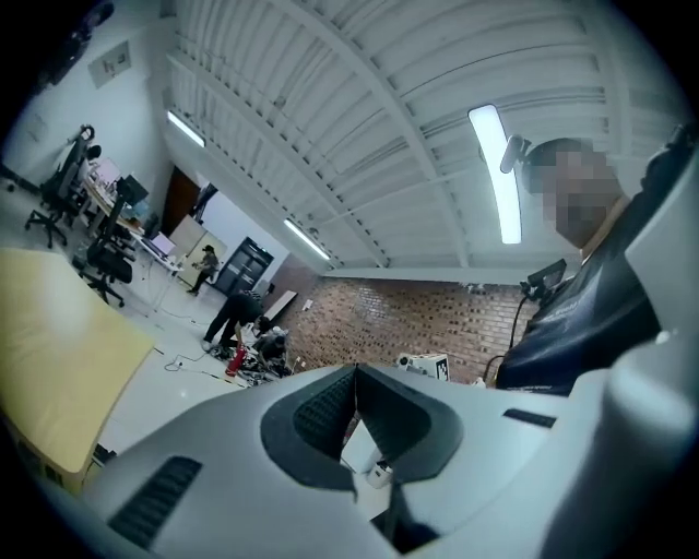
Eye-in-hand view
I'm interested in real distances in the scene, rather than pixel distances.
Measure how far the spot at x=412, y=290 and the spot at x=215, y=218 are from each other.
6068 mm.
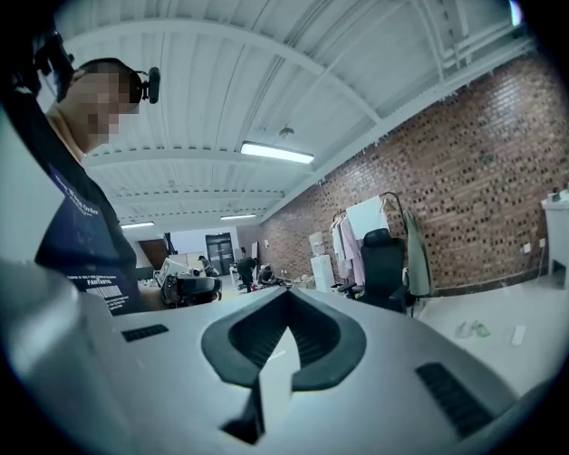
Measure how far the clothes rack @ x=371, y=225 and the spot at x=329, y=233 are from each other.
1195 mm.
